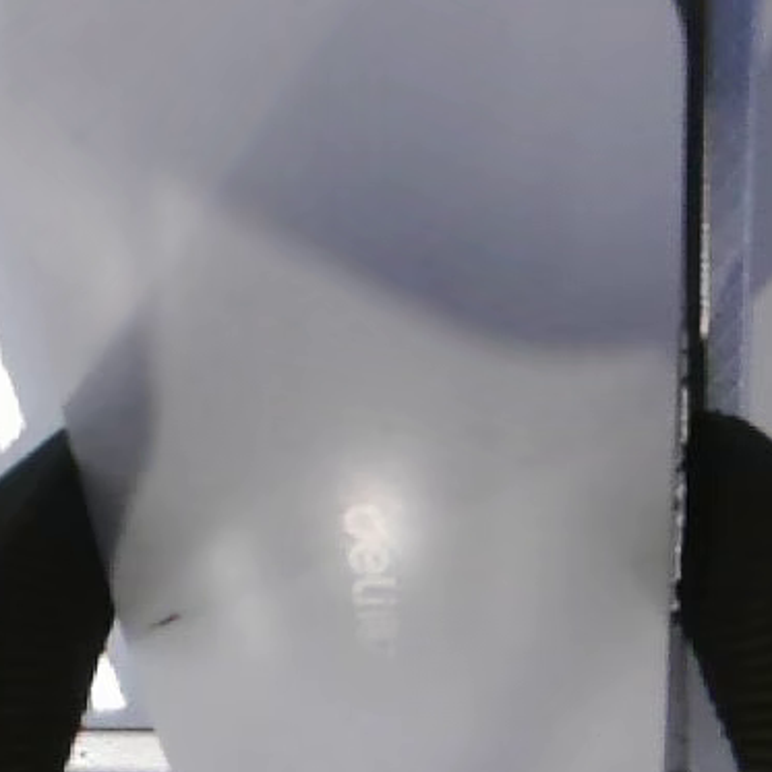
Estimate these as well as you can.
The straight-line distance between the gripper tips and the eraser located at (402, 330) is 35 mm.
